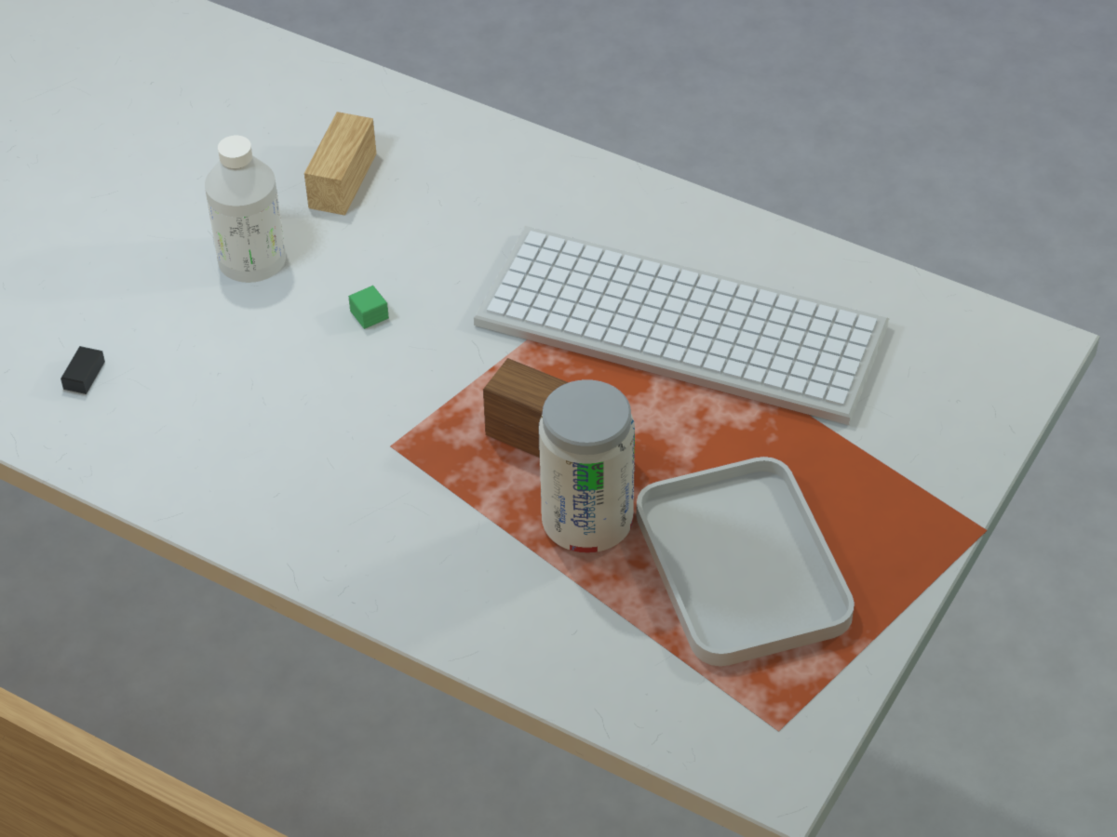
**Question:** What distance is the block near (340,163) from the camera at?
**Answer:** 2.22 metres.

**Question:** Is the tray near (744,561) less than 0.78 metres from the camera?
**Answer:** No.

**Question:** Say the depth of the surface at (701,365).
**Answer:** 2.08 metres.

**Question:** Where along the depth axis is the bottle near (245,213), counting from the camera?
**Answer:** 2.11 metres.

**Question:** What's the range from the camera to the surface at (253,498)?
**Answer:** 2.00 metres.

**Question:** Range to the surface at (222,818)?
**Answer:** 1.61 metres.

